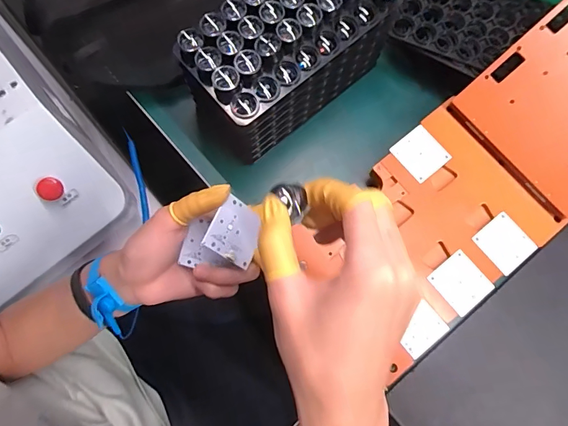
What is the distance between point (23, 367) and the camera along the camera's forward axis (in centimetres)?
43.9

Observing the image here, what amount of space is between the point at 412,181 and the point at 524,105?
12.6 centimetres

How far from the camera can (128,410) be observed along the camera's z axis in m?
0.482

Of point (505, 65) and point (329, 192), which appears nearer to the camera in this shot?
point (329, 192)

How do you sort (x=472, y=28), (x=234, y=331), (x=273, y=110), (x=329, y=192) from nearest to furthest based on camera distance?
(x=329, y=192)
(x=273, y=110)
(x=472, y=28)
(x=234, y=331)

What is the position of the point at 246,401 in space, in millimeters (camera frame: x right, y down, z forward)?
(-53, 266, 565)

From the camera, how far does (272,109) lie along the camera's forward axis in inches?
14.11

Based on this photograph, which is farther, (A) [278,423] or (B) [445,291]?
(A) [278,423]

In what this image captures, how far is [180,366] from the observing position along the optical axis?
0.592 metres

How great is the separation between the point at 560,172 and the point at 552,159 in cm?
1.4

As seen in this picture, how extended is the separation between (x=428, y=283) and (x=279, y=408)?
313 millimetres

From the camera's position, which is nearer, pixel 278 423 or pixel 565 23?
pixel 565 23

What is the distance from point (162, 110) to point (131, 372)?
0.347 metres

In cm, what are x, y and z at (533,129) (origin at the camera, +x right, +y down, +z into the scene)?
(24.0, -8.0, 38.5)

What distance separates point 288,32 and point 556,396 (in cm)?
42.9

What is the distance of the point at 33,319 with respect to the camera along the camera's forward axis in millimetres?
419

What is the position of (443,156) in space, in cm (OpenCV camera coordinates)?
(16.4, -5.8, 41.0)

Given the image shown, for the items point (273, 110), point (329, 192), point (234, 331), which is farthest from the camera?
point (234, 331)

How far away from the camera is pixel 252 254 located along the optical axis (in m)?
0.320

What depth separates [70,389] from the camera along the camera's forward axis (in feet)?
1.549

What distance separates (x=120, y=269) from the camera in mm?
335

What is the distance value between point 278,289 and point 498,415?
31.7 cm

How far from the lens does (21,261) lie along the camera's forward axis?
52.8 centimetres
